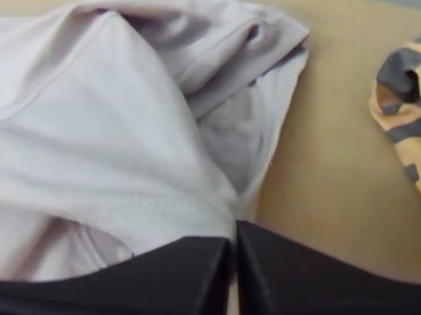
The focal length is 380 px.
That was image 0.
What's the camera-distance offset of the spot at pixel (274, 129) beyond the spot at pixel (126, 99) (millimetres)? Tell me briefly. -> Close to 40 mm.
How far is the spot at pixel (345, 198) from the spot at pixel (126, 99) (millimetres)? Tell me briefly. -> ~133 mm
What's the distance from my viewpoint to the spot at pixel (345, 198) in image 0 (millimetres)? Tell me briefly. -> Somewhere near 208 mm.
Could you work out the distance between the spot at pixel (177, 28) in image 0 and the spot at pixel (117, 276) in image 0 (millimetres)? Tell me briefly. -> Straight line: 164 mm.
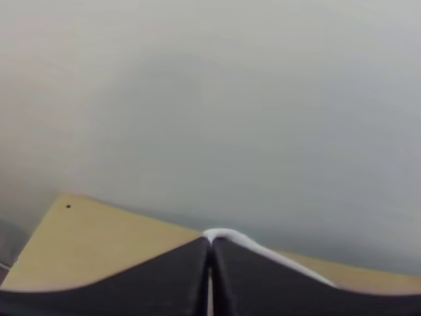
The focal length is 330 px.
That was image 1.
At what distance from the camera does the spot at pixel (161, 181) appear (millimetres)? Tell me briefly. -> Roughly 444 mm.
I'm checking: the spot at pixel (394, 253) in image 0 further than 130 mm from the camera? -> Yes.
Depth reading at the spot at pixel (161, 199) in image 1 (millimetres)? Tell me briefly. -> Looks like 462 mm.
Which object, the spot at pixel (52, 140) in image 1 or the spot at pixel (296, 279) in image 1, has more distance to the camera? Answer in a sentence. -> The spot at pixel (52, 140) in image 1 is deeper.
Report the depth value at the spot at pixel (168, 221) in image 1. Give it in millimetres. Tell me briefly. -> 485 mm.
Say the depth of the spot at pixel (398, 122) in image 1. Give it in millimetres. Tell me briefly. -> Depth: 346 mm.
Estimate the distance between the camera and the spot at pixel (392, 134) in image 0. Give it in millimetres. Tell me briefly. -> 215 mm.
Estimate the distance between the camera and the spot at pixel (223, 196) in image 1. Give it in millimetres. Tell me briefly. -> Roughly 445 mm from the viewpoint.
